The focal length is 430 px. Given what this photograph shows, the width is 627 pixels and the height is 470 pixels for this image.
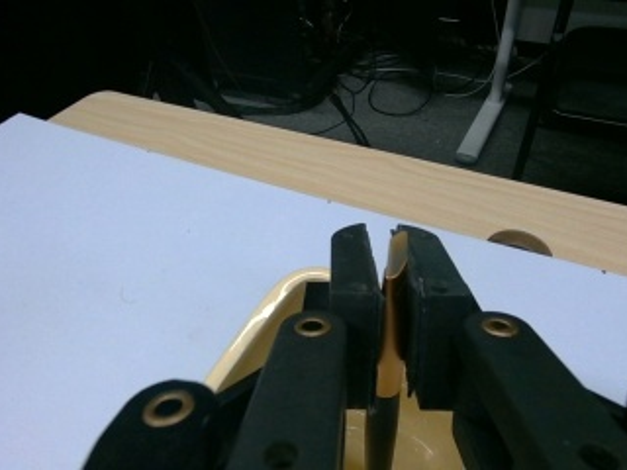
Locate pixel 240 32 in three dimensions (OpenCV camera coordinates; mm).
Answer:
(-246, -690, 1462)

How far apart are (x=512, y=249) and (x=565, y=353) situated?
0.08m

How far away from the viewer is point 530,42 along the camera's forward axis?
1371 mm

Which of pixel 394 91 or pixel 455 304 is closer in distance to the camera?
pixel 455 304

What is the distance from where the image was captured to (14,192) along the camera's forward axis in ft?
1.33

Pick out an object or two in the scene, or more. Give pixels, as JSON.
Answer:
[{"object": "thin gold strip", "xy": [390, 294]}]

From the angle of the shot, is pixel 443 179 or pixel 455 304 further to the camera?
pixel 443 179

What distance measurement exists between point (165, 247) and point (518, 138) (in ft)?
4.64

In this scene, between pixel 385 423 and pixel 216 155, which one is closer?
pixel 385 423

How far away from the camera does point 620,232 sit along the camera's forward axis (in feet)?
1.03

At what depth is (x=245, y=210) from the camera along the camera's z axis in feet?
1.15

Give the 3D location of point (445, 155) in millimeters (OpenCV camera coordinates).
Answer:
(451, -270, 1416)

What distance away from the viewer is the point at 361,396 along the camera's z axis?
8.1 cm

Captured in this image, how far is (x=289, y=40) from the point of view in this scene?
1.49 metres

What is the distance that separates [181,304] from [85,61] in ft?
4.33

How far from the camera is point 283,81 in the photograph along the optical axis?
5.266 feet

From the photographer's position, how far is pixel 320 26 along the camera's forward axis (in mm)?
1700

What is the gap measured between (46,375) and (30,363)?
1.6 centimetres
